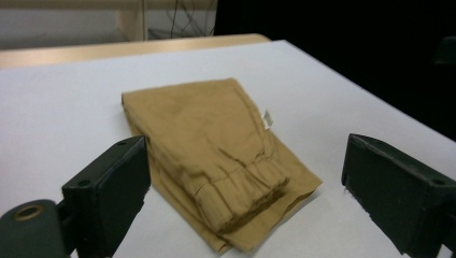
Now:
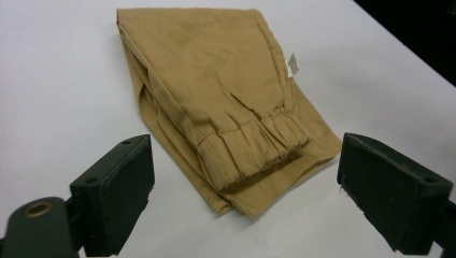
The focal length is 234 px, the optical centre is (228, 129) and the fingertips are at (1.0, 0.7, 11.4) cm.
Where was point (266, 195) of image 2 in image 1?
[258, 231]
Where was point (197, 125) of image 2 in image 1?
[193, 177]
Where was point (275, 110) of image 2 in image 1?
[257, 157]
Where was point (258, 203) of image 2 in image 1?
[252, 239]
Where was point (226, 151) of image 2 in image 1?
[219, 197]
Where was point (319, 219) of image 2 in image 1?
[310, 249]
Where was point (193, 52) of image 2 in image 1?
[184, 118]
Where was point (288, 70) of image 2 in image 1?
[265, 123]
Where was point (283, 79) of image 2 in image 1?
[261, 131]
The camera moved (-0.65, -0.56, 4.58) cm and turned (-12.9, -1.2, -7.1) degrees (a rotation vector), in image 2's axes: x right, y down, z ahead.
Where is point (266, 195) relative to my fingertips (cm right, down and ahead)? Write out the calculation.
Same point in image 1: (258, 231)
Lens distortion: small
Without the rotation = (258, 231) rotated by (12.9, 1.2, 7.1) degrees = (252, 176)
Shift in y = 176 - 195 = -19 px
Pixels from centre = 176 - 129 = 47 px
Depth = (focal length * move down - pixels from centre * move ahead) / shift = (234 * (-0.56) - 47 * 4.58) / (-19) = (-131.04 - 215.26) / (-19) = -346.3 / (-19) = 18.2 cm
Right of the camera = (x - centre x) * depth / focal length = (266 - 228) * 18.2 / 234 = 3.0 cm
Down from the camera = (y - centre y) * depth / focal length = (195 - 129) * 18.2 / 234 = 5.1 cm
Offset = (right, down, depth) - fingertips = (3.0, 5.1, 18.2) - (1.0, 0.7, 11.4) = (2.0, 4.4, 6.8) cm
Between the fingers? no
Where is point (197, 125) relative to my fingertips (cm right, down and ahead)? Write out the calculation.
Same point in image 1: (193, 177)
Lens distortion: small
Without the rotation = (193, 177) rotated by (12.9, 1.2, 7.1) degrees = (196, 119)
Shift in y = 119 - 125 = -6 px, too small to triangulate
Estimated depth ≈ 18.4 cm
Right of the camera = (x - centre x) * depth / focal length = (197 - 228) * 18.4 / 234 = -2.4 cm
Down from the camera = (y - centre y) * depth / focal length = (125 - 129) * 18.4 / 234 = -0.3 cm
Offset = (right, down, depth) - fingertips = (-2.4, -0.3, 18.4) - (1.0, 0.7, 11.4) = (-3.4, -1.0, 7.0) cm
Between the fingers? no
